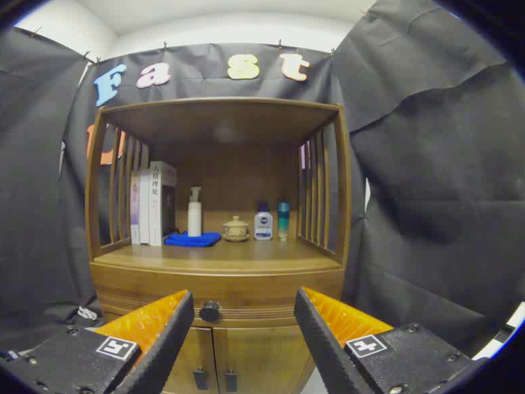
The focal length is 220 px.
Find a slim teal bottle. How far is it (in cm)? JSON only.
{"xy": [284, 204], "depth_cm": 71.8}
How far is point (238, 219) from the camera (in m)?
0.706
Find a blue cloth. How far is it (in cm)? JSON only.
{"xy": [177, 239], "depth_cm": 61.4}
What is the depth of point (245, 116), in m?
0.500
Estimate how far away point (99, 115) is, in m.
0.386
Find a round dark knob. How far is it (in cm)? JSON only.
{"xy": [210, 313], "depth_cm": 35.3}
